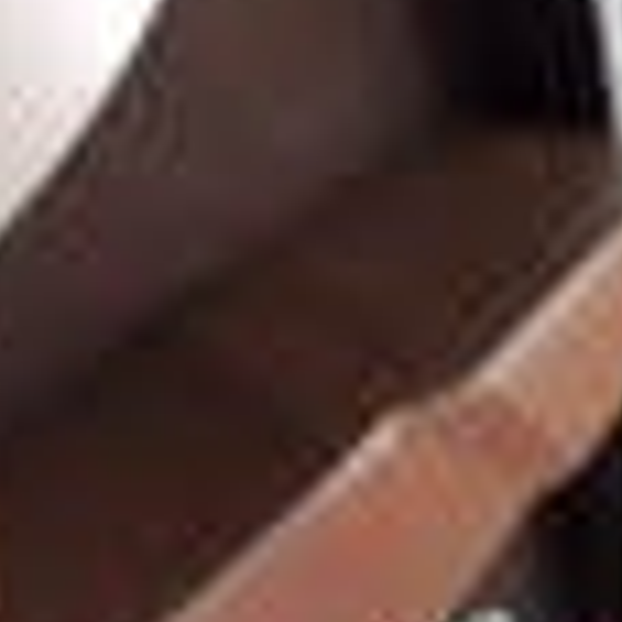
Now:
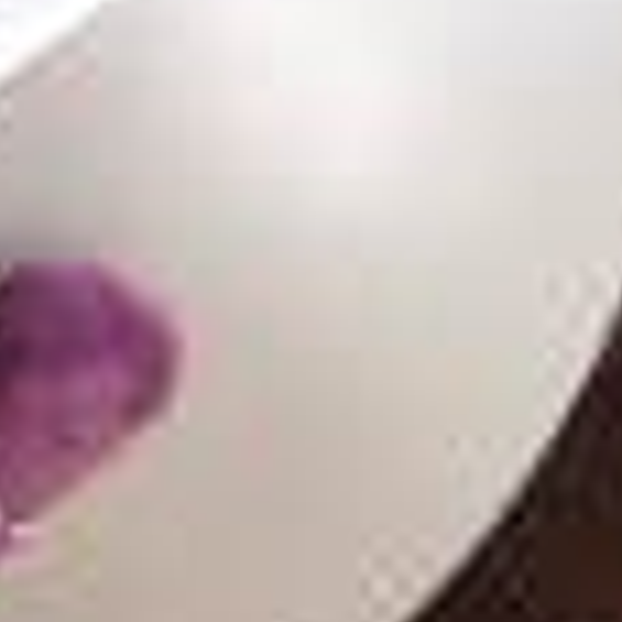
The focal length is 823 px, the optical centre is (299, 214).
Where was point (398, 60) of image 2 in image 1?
out of view
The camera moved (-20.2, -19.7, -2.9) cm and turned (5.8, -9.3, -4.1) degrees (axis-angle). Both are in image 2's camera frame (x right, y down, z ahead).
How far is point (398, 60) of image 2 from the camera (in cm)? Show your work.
Same point in image 1: out of view, so can't triangulate
Estimated depth ≈ 40.9 cm
